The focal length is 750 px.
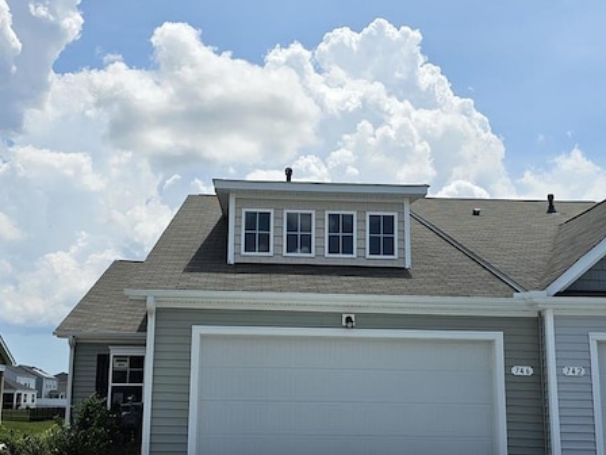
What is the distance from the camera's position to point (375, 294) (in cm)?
1307

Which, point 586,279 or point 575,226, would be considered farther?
point 575,226

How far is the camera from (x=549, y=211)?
19.7 m

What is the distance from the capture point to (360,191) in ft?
49.0

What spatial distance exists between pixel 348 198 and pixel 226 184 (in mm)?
2437

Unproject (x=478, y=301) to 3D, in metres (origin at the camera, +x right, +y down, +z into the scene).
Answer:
(3.05, 1.29, 13.08)

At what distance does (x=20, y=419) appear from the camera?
35.9 meters

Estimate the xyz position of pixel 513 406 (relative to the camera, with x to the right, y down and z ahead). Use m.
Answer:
(3.65, 3.11, 12.97)

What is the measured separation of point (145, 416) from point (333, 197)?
5.60 metres

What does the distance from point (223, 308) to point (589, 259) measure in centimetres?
647

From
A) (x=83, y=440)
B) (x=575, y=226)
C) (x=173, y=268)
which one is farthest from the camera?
(x=575, y=226)

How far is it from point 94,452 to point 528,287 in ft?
26.3

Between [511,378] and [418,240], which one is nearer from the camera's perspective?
[511,378]

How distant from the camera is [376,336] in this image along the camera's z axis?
516 inches

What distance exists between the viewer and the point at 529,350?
13182 millimetres

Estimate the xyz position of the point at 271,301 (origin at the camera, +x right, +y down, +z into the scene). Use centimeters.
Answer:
(-54, 126, 1283)

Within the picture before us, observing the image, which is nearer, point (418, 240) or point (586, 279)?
point (586, 279)

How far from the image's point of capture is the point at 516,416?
12927 millimetres

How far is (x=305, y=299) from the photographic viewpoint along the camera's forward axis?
507 inches

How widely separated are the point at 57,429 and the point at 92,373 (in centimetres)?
532

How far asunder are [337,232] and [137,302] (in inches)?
249

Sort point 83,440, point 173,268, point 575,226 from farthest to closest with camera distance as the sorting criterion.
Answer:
1. point 575,226
2. point 173,268
3. point 83,440

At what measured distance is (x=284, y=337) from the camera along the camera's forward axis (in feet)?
42.7
